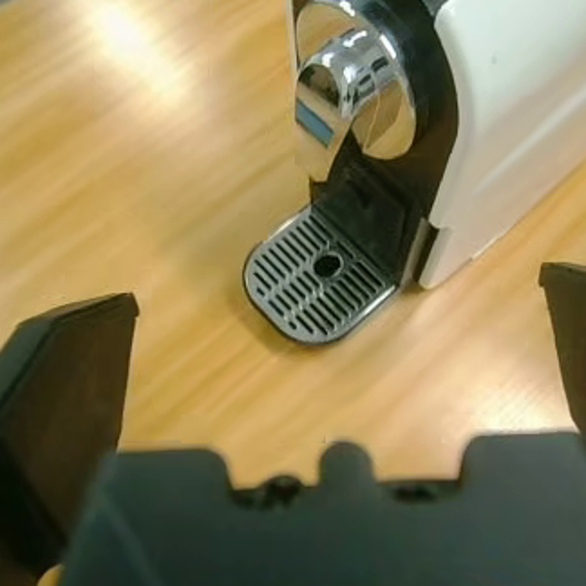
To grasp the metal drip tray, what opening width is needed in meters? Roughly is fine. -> 0.08
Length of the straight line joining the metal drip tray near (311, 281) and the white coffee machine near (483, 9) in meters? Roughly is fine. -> 0.20
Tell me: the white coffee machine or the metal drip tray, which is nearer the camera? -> white coffee machine
